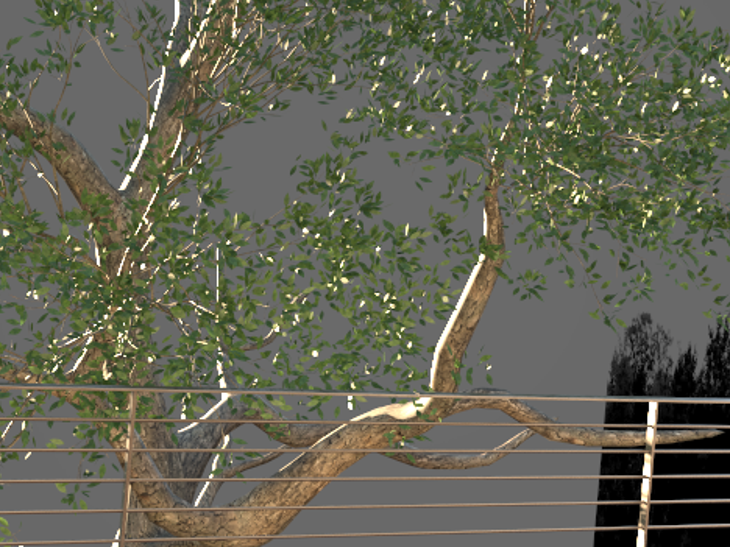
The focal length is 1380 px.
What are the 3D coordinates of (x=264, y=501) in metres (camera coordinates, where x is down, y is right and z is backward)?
(1.78, -0.77, -11.04)

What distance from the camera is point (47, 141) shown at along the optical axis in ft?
37.5

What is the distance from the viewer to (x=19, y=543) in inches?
151

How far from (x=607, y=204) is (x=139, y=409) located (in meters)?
2.50

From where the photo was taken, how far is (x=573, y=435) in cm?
1181

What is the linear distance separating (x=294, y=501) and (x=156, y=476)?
1185mm

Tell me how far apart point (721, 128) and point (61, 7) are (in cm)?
357

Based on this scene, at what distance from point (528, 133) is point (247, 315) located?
1.63 metres

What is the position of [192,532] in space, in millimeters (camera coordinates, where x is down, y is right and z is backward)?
(1952, -1283, -10757)

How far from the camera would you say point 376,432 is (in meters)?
10.8

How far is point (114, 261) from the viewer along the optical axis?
1201cm

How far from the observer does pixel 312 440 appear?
13762mm

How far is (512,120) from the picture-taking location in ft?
26.8

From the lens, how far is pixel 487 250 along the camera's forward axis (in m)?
8.03

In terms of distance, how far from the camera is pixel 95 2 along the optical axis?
295 inches

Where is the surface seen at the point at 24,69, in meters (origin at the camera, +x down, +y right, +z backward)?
(-1.09, -1.79, -7.55)

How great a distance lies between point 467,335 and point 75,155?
3.87 metres
